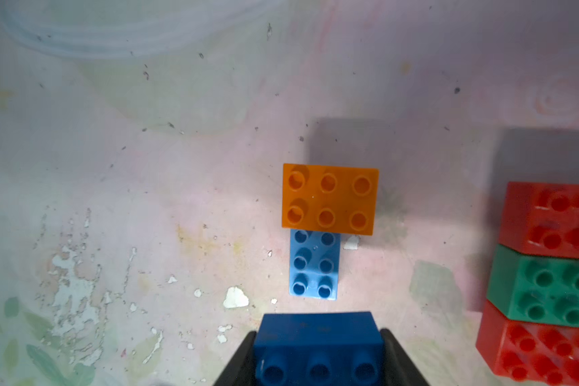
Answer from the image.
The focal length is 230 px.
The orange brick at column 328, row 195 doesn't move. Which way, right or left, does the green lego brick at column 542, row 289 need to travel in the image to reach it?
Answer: left
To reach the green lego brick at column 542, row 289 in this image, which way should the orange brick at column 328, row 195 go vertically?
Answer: down
